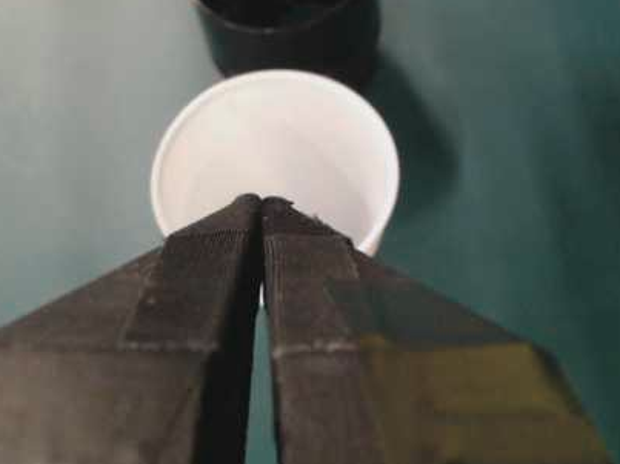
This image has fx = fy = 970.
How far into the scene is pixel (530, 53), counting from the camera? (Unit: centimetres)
The distance between the lens and pixel (530, 53) is 40 cm.
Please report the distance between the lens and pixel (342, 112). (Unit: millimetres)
From the viewpoint of this photo, pixel (342, 112) is 314 mm away.
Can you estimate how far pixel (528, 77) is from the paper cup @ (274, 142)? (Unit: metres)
The paper cup @ (274, 142) and pixel (528, 77) sit about 0.12 m from each other.
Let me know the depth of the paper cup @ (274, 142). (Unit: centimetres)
The depth of the paper cup @ (274, 142) is 34 cm.
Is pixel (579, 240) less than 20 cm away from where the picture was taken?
nope
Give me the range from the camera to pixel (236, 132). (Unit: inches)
In camera coordinates, pixel (236, 132) has a depth of 13 in.
